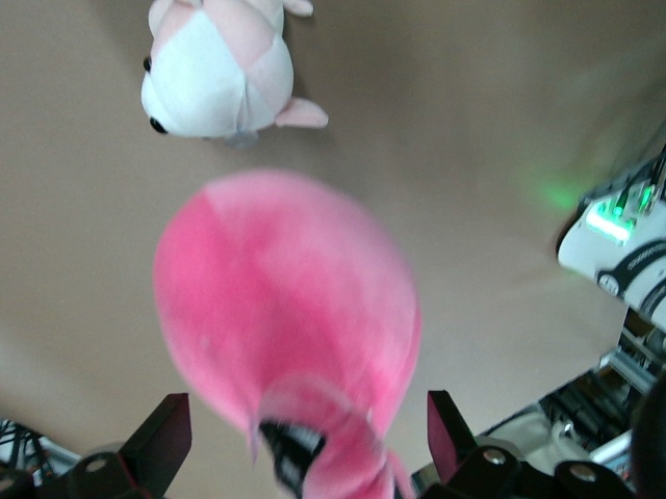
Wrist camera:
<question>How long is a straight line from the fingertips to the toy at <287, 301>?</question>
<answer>Distance from the claw tips to the toy at <287, 301> is estimated at 9.3 cm.</answer>
